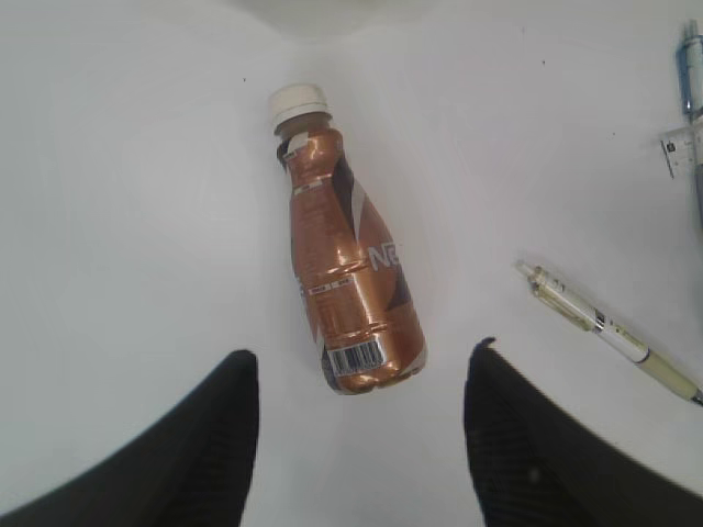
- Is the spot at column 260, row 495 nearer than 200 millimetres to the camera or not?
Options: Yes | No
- No
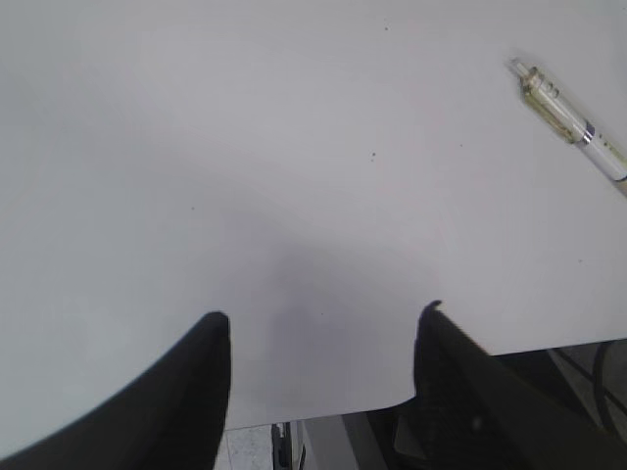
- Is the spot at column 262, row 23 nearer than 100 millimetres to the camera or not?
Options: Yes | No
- No
